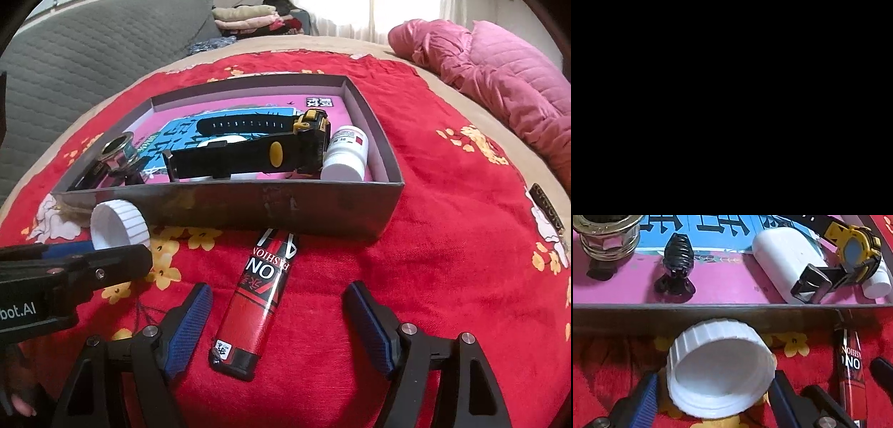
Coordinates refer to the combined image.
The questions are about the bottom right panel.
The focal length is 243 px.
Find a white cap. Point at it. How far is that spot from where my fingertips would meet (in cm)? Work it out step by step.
Where the fingertips would meet: at (716, 376), depth: about 13.1 cm
White cap: at (718, 372), depth: about 11.0 cm
Ahead = object depth - fingertip depth = 11.0 - 13.1 = -2.1 cm
Right of the fingertips: about 0.1 cm
Down from the fingertips: about -0.8 cm
Straight-line distance = sqrt(ahead^2 + right^2 + down^2) = sqrt((-2.1)^2 + 0.1^2 + (-0.8)^2) = 2.2 cm
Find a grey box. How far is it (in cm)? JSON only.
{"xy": [647, 315], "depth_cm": 9.8}
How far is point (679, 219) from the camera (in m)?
0.161
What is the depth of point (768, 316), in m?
0.116
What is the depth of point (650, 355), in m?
0.125
